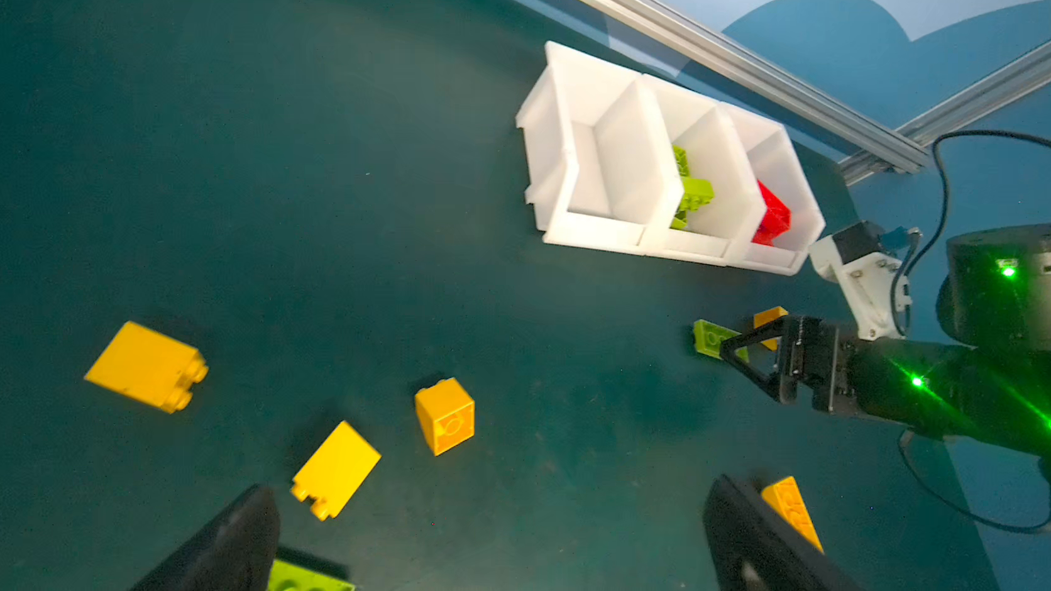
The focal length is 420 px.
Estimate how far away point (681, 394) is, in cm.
40.2
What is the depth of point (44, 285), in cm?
24.3
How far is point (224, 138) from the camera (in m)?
0.316
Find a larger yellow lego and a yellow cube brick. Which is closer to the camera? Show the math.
Larger yellow lego: pixel (149, 367), depth ≈ 22.6 cm
Yellow cube brick: pixel (442, 401), depth ≈ 29.0 cm
Depths: 22.6 < 29.0
Answer: larger yellow lego
